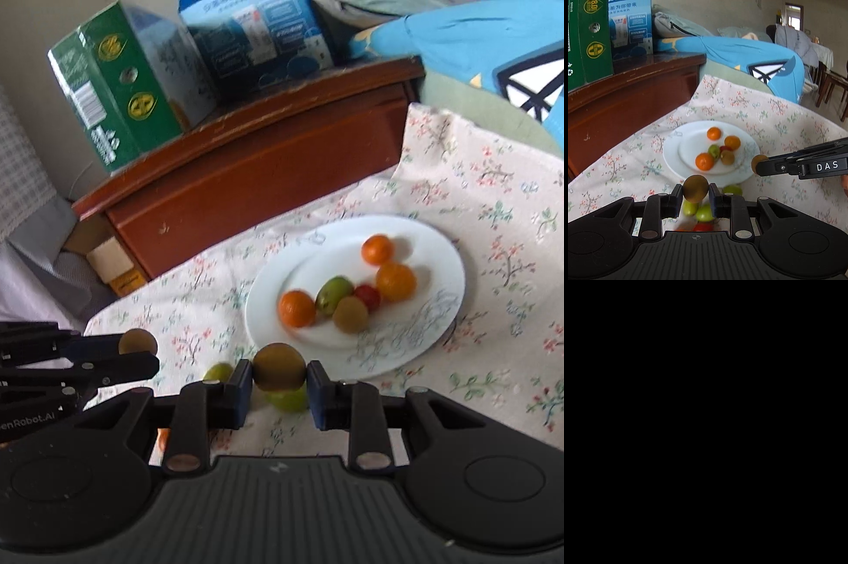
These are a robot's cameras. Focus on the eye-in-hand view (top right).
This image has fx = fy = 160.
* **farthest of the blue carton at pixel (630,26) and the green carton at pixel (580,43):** The blue carton
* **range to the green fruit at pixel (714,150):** 30.7cm
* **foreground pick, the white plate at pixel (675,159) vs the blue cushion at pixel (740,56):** The white plate
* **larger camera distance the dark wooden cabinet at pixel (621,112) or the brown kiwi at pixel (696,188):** The dark wooden cabinet
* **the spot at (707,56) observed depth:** 46.6cm
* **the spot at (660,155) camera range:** 32.6cm
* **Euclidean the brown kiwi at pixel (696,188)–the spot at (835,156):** 12.9cm
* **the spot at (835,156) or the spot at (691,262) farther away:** The spot at (835,156)
